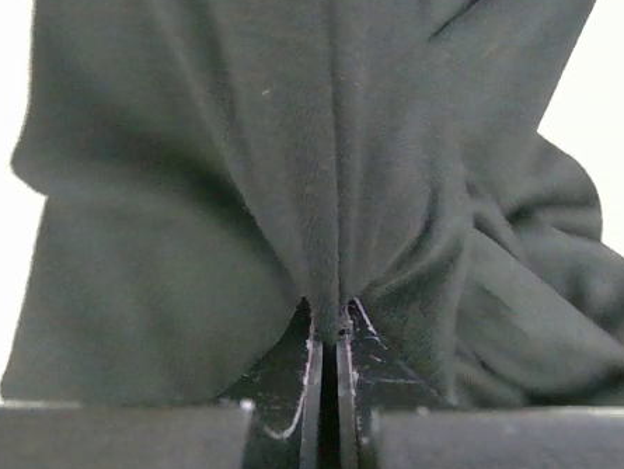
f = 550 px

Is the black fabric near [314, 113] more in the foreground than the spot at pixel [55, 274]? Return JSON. {"result": true}
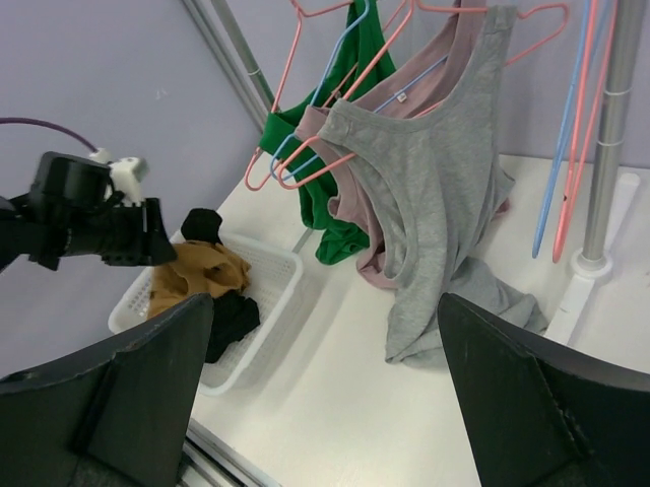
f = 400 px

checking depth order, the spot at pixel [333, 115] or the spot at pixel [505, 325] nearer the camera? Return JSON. {"result": "spot at pixel [505, 325]"}
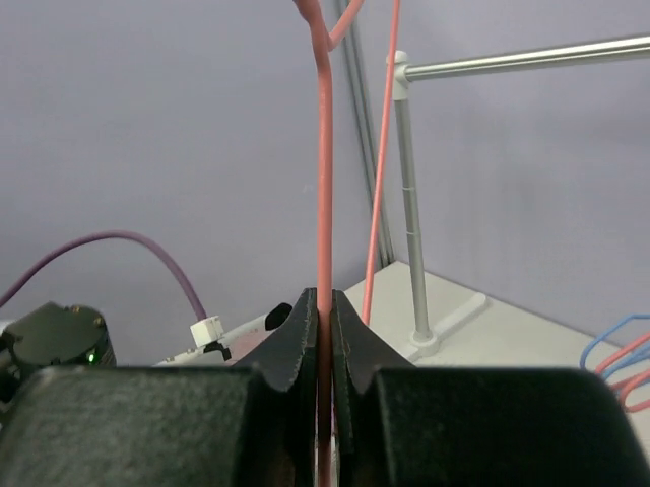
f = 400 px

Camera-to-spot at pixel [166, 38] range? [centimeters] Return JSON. {"result_cm": 68.6}
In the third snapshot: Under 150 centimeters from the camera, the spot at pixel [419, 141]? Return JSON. {"result": true}
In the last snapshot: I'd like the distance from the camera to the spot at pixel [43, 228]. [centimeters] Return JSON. {"result_cm": 65.8}
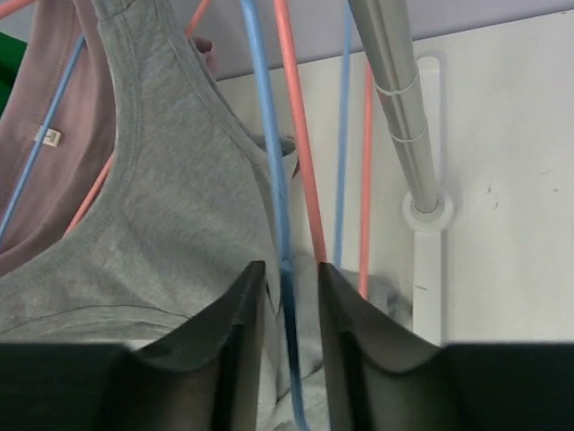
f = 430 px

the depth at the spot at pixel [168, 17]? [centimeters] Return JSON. {"result_cm": 23.7}
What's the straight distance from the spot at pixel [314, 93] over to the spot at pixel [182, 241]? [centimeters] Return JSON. {"result_cm": 33.9}
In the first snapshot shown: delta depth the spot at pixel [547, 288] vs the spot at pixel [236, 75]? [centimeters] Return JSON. {"result_cm": 2.4}
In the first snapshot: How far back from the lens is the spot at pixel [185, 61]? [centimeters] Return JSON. {"result_cm": 15.0}
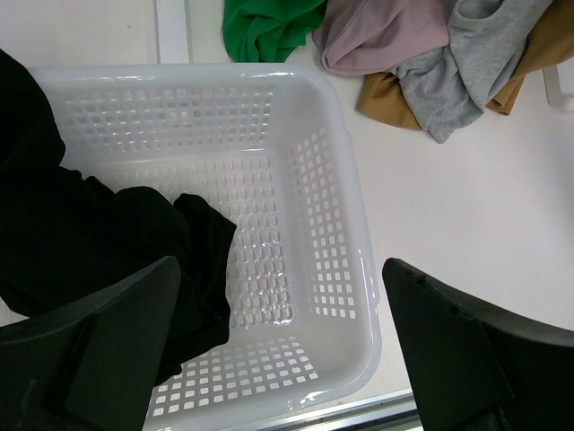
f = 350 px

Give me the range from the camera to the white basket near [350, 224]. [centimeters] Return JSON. {"result_cm": 28.1}
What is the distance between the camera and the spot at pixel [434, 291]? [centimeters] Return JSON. {"result_cm": 10.1}
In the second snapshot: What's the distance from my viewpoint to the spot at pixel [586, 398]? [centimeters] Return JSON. {"result_cm": 6.4}
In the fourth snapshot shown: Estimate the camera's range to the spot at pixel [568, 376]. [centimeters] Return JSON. {"result_cm": 3.2}
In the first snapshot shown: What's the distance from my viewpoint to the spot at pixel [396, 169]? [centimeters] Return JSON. {"result_cm": 15.7}
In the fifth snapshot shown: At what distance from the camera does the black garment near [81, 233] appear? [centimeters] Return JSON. {"result_cm": 24.6}
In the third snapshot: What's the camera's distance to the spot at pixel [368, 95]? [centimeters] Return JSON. {"result_cm": 92.8}
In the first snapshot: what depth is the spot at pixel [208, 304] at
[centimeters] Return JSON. {"result_cm": 17.5}
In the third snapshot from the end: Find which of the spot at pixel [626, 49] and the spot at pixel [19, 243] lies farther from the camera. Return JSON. {"result": "spot at pixel [19, 243]"}
